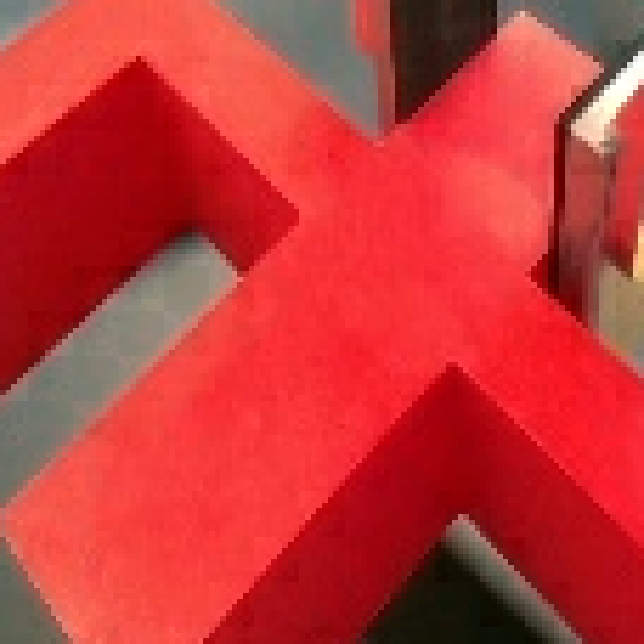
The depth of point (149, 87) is 16.2 cm.
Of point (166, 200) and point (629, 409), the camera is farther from point (166, 200).
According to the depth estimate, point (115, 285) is 17.9 cm from the camera.
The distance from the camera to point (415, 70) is 14.1 cm.
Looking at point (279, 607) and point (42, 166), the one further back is point (42, 166).
